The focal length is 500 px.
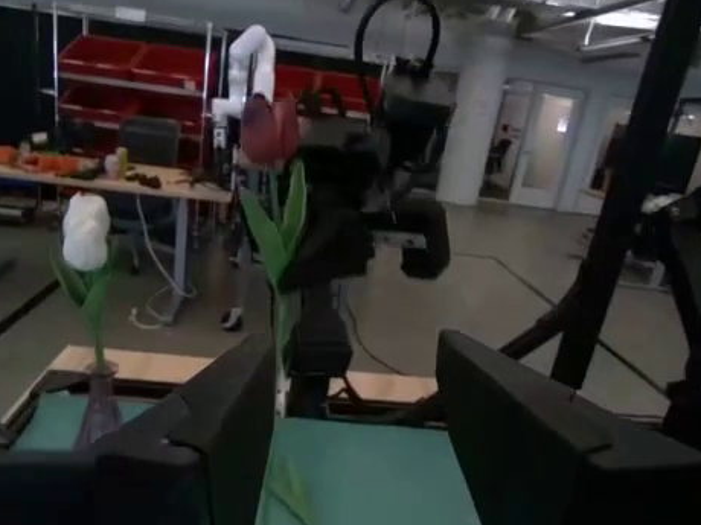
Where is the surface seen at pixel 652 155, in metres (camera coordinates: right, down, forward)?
(0.365, -0.129, 0.622)

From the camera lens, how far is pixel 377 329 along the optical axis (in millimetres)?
3161

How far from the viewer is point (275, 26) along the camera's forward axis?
4947 millimetres

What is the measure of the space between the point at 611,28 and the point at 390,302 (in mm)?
4314

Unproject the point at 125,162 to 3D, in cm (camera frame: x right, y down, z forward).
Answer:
(-130.6, -58.3, 278.2)

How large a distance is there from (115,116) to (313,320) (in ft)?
11.878

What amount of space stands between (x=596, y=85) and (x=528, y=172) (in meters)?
1.200

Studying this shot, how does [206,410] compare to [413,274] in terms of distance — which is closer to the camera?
[206,410]

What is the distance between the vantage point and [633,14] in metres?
5.267

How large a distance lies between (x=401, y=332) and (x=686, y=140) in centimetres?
420.1

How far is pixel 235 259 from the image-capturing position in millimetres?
3958

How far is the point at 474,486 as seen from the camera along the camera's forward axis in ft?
0.289

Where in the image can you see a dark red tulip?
[270, 130]

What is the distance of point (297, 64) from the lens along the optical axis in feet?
14.817

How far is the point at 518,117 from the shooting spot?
5886 mm

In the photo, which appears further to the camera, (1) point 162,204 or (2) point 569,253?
(2) point 569,253

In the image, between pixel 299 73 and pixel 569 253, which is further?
pixel 569 253

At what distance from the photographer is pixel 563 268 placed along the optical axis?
5.169 metres
